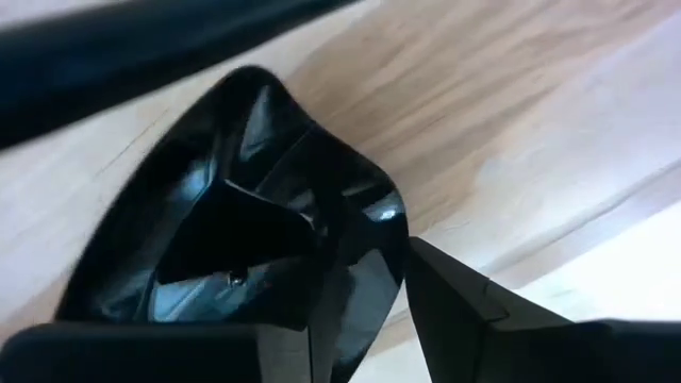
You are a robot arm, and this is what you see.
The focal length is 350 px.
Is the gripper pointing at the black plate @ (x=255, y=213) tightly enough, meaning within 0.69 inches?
No
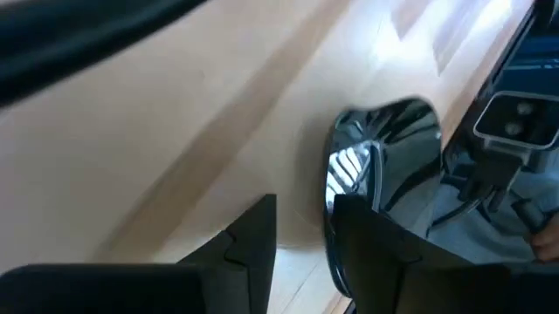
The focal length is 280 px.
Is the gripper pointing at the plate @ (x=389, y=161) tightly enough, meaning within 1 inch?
No
